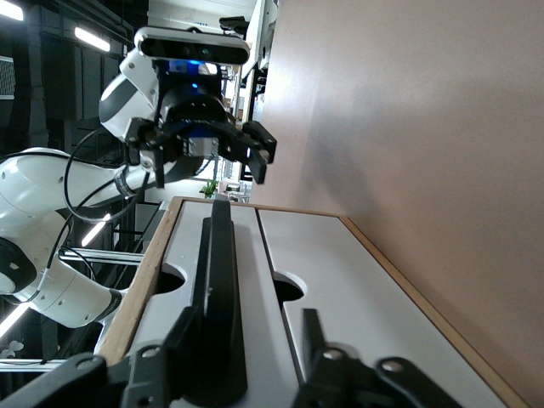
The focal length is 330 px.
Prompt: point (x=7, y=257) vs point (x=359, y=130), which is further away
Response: point (x=7, y=257)

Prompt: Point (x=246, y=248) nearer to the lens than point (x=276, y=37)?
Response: yes

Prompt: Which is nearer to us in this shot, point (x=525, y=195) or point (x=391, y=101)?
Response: point (x=525, y=195)

